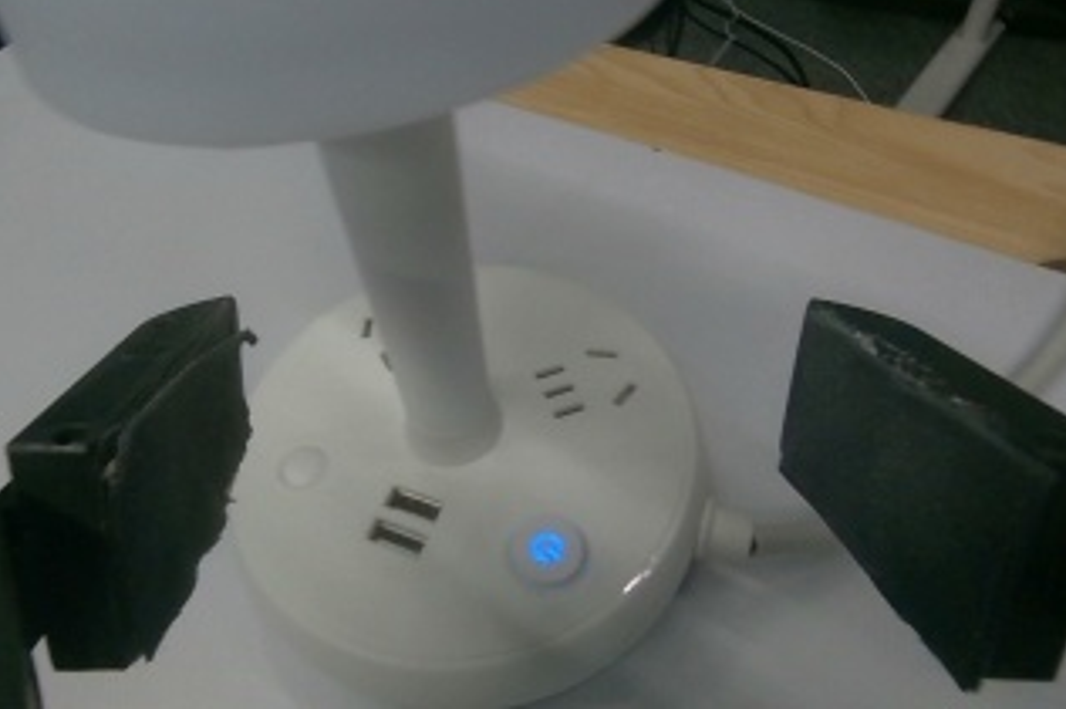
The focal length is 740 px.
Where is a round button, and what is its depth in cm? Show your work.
Location: (548, 541)
Opposite edges: (511, 550), (585, 550)
Apparent size = 585 − 511 = 74 px
Real size ≈ 1.6 cm
Depth = focal length × real size ÷ apparent size = 740 × 1.6 ÷ 74 = 16.0 cm
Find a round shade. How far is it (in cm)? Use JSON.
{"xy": [217, 21], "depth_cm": 6.8}
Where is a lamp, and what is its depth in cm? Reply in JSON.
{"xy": [470, 491], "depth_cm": 16.8}
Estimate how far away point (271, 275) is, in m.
0.27
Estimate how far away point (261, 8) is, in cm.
6.6
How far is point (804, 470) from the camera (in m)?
0.09
